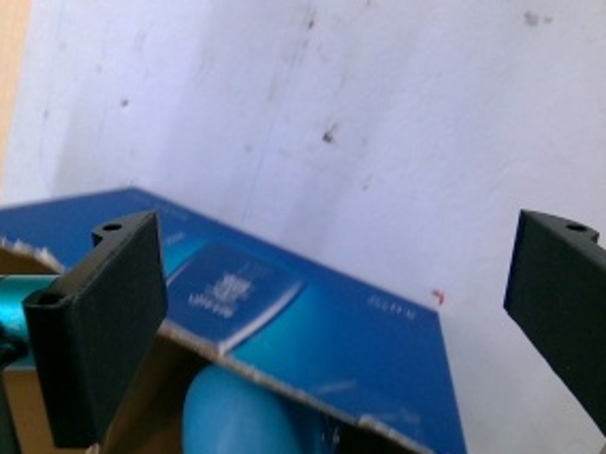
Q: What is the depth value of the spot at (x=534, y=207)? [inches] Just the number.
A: 12.1
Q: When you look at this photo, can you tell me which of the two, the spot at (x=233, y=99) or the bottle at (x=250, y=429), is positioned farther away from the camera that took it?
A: spot at (x=233, y=99)
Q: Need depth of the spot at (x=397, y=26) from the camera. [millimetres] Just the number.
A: 302
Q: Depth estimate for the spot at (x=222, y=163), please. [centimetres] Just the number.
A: 34.1
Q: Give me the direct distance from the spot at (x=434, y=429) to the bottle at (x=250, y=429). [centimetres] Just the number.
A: 7.4
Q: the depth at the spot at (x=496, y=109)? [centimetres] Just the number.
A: 30.1
